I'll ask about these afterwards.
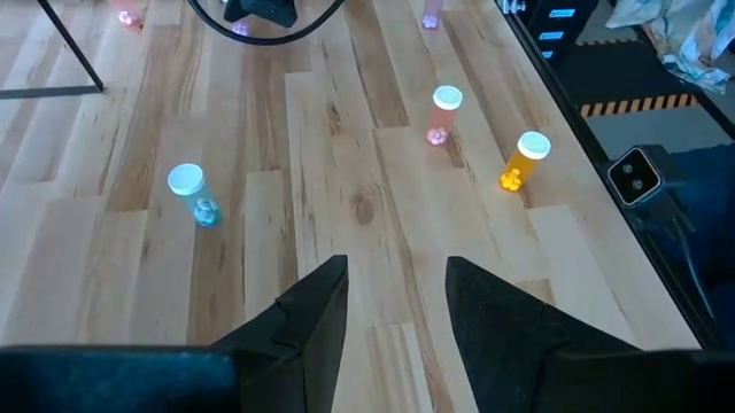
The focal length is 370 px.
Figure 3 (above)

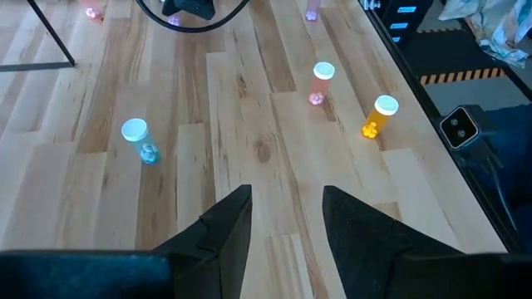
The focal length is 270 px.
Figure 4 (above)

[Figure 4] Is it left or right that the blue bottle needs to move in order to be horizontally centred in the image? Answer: right
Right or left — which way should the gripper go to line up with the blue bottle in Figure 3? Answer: left
